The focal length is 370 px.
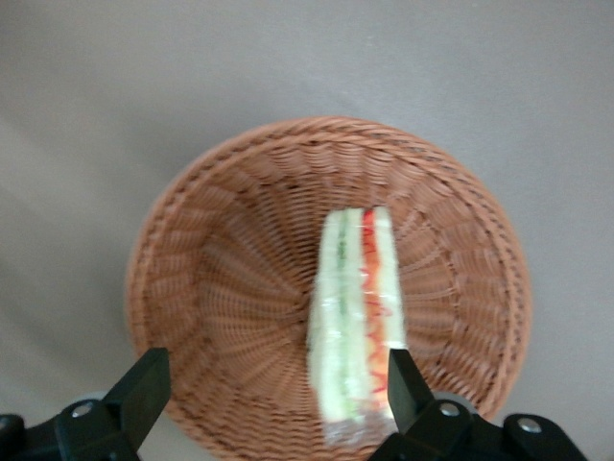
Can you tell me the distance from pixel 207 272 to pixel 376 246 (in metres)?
0.145

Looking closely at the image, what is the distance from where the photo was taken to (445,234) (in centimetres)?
28.5

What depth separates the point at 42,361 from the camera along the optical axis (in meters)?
0.365

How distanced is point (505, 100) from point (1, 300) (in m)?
0.476

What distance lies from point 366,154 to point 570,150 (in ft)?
0.544

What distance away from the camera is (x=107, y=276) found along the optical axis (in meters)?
0.339

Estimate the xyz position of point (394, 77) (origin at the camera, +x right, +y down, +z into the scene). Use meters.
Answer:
(0.065, -0.121, 0.283)

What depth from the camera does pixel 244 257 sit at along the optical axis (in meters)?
0.310

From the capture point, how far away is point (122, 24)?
0.949 feet

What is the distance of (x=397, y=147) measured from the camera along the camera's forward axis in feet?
0.789

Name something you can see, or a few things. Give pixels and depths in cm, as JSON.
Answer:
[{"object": "sandwich", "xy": [357, 317], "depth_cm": 22.7}]

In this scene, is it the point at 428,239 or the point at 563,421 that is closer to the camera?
the point at 428,239

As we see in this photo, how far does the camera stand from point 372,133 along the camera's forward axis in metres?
0.238

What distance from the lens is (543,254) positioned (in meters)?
0.305

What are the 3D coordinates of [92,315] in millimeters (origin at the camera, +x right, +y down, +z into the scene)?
(-205, 75, 350)

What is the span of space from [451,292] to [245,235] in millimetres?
174

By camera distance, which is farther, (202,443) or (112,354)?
(112,354)

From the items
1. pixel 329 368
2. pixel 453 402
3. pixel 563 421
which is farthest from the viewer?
pixel 563 421
